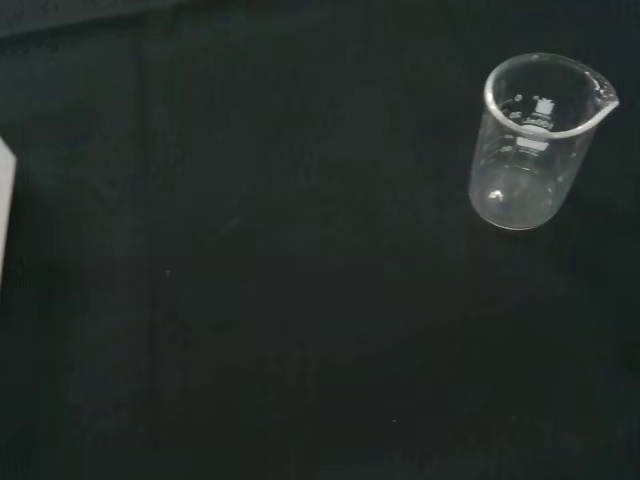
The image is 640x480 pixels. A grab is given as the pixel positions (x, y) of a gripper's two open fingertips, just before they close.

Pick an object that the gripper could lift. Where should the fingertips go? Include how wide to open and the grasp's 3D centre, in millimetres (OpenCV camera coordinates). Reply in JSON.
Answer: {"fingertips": [[469, 114], [607, 159]], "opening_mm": 68, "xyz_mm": [104, -51, 299]}

